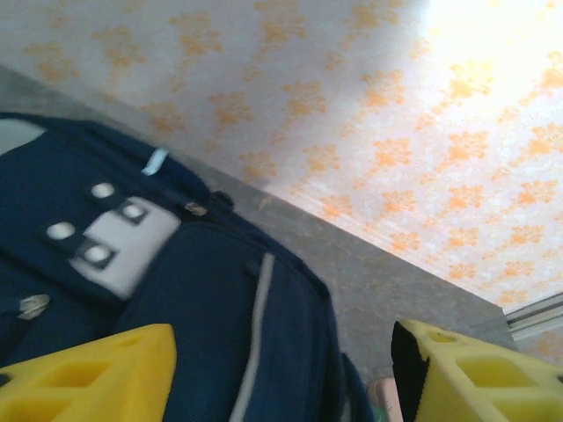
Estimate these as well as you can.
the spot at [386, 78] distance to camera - 39.4 cm.
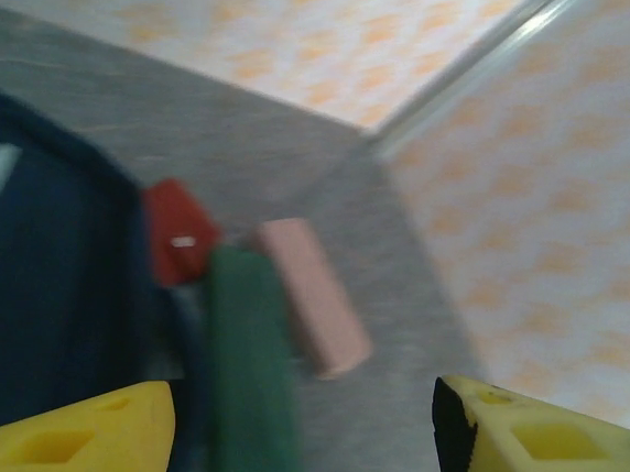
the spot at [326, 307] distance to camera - 43.1 cm.
